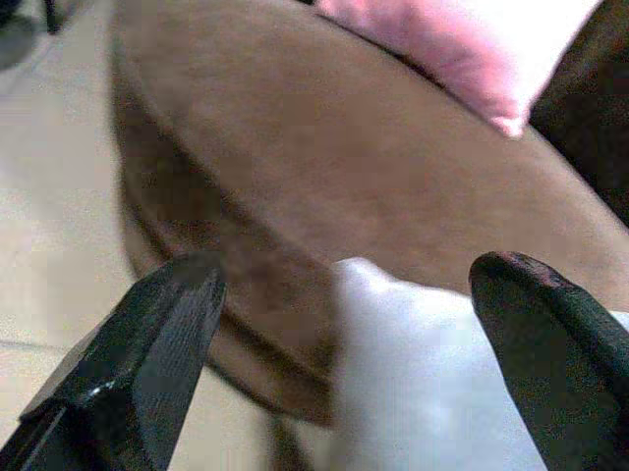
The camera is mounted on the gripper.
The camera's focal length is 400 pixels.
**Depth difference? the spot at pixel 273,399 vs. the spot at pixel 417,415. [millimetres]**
267

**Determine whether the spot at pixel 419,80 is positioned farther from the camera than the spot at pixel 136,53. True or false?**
true

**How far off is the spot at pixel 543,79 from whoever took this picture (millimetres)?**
465

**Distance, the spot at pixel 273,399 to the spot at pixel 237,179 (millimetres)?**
306

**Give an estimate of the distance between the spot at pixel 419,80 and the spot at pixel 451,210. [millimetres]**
196

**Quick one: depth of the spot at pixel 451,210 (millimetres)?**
330

